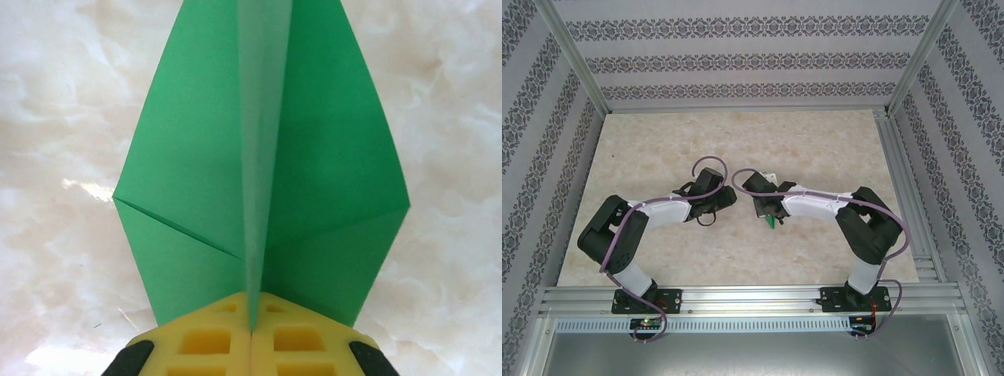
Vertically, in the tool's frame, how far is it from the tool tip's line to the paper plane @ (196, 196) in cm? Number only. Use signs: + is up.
2.7
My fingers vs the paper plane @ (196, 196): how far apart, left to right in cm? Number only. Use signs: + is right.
-1.8
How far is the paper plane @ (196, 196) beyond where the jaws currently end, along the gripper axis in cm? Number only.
2.2
